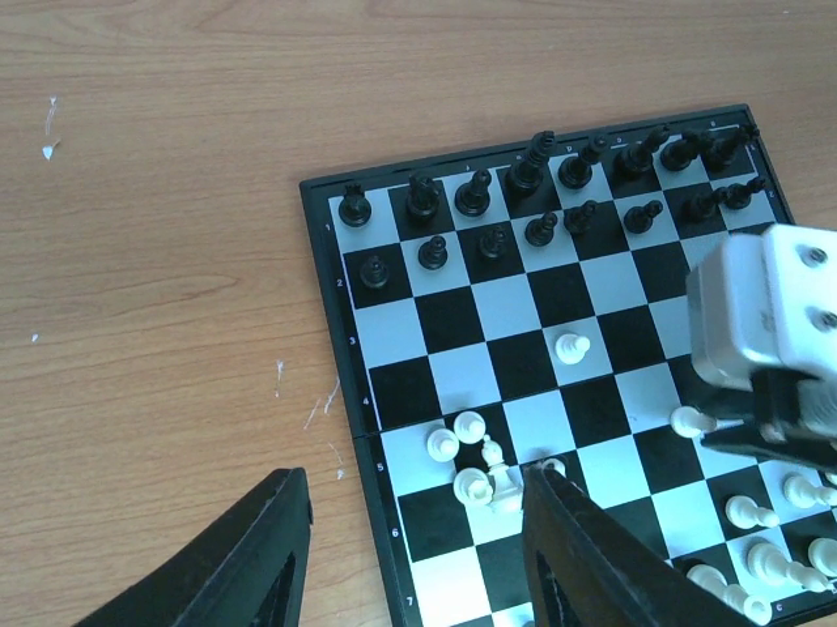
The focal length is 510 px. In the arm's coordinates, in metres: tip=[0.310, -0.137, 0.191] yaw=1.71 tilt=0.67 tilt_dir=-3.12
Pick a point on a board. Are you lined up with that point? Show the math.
Board: pixel (454, 338)
Spot straight below the gripper: (385, 461)
Gap right in the picture: about 0.035 m
Gap up in the picture: about 0.063 m
Picture right, in the arm's axes = (cos(yaw), sin(yaw)) = (cos(1.71), sin(1.71)) = (-0.139, 0.990)
Picture up, in the arm's axes = (-sin(yaw), cos(yaw)) = (-0.990, -0.139)
Move = gap right * picture right + gap up * picture up = 0.035 * (-0.139, 0.990) + 0.063 * (-0.990, -0.139) = (-0.067, 0.026) m
Target = tip + move = (0.310, -0.137) + (-0.067, 0.026) = (0.243, -0.111) m
Length of the move = sqrt((-0.067)^2 + 0.026^2) = 0.072 m
Lined up (within 0.02 m)? 0.072 >= 0.02, so no
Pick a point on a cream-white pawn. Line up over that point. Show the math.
Cream-white pawn: pixel (708, 574)
Spot straight below the gripper: (385, 461)
Gap right in the picture: about 0.158 m
Gap up in the picture: about -0.052 m
Picture right, in the arm's axes = (cos(yaw), sin(yaw)) = (cos(1.71), sin(1.71)) = (-0.139, 0.990)
Picture up, in the arm's axes = (-sin(yaw), cos(yaw)) = (-0.990, -0.139)
Move = gap right * picture right + gap up * picture up = 0.158 * (-0.139, 0.990) + (-0.052) * (-0.990, -0.139) = (0.030, 0.164) m
Target = tip + move = (0.310, -0.137) + (0.030, 0.164) = (0.340, 0.027) m
Length of the move = sqrt(0.030^2 + 0.164^2) = 0.167 m
Lined up before moving (within 0.02 m)? 0.167 >= 0.02, so no
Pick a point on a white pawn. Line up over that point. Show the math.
White pawn: pixel (746, 515)
Spot straight below the gripper: (385, 461)
Gap right in the picture: about 0.181 m
Gap up in the picture: about -0.026 m
Picture right, in the arm's axes = (cos(yaw), sin(yaw)) = (cos(1.71), sin(1.71)) = (-0.139, 0.990)
Picture up, in the arm's axes = (-sin(yaw), cos(yaw)) = (-0.990, -0.139)
Move = gap right * picture right + gap up * picture up = 0.181 * (-0.139, 0.990) + (-0.026) * (-0.990, -0.139) = (0.001, 0.183) m
Target = tip + move = (0.310, -0.137) + (0.001, 0.183) = (0.311, 0.046) m
Length of the move = sqrt(0.001^2 + 0.183^2) = 0.183 m
Lined up before moving (within 0.02 m)? 0.183 >= 0.02, so no
